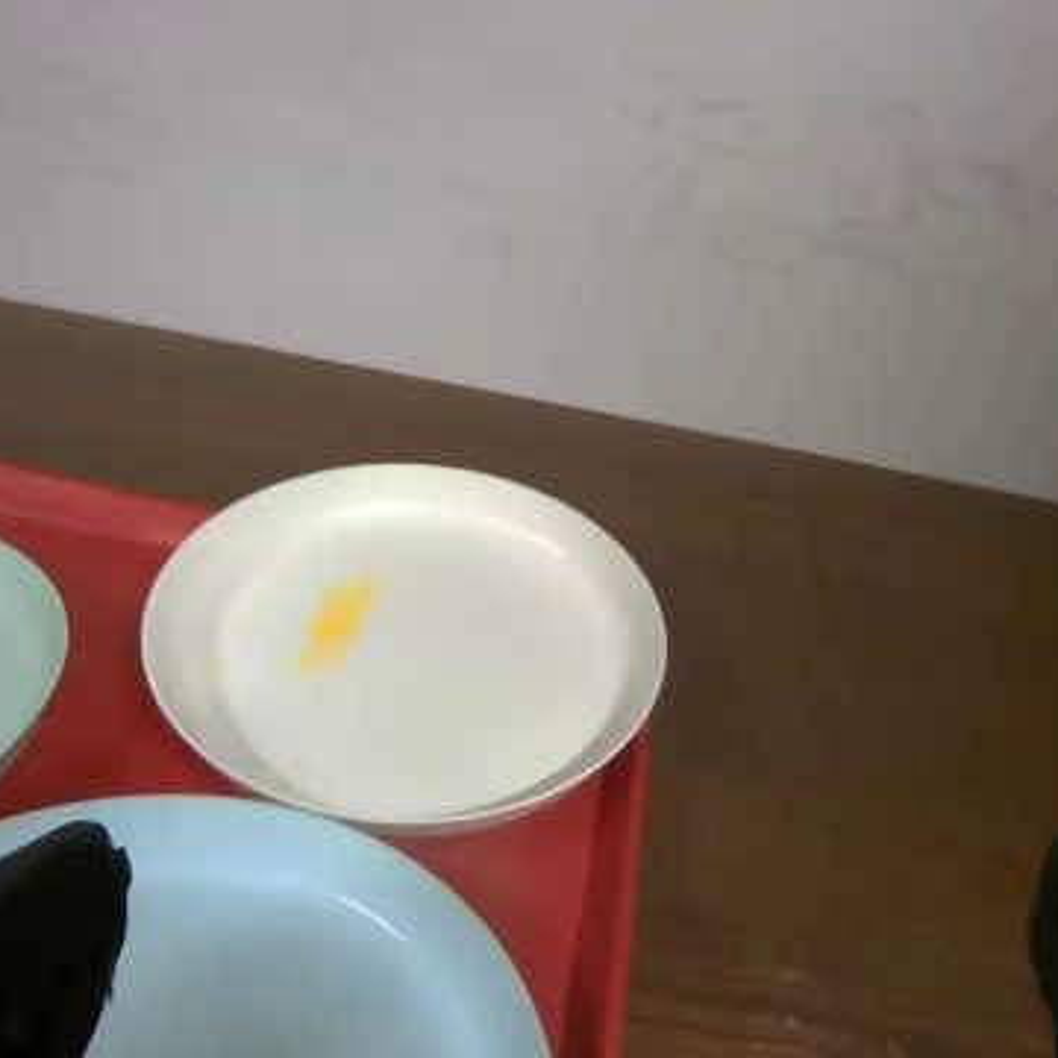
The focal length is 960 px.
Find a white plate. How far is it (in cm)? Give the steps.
Position in the image: (409, 633)
Endpoints: (145, 648), (662, 648)
Span in the image = 662 − 145 = 517 px
Actual span ≈ 18.4 cm
Distance = focal length × actual span / span in the image = 960 × 18.4 / 517 = 34.2 cm
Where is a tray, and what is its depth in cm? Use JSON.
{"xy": [545, 871], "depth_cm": 29.5}
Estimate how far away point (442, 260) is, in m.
0.587
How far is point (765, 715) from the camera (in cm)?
38.5
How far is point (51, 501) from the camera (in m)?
0.413
